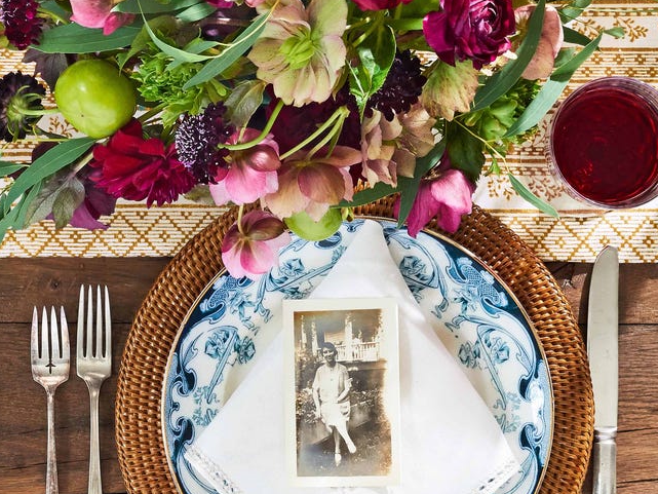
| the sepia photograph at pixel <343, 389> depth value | 114.2 cm. |
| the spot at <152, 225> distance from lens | 117.9 cm. |
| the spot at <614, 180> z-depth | 115.4 cm. |
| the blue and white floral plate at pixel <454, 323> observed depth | 115.5 cm. |
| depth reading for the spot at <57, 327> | 117.1 cm. |
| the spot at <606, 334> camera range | 116.4 cm. |
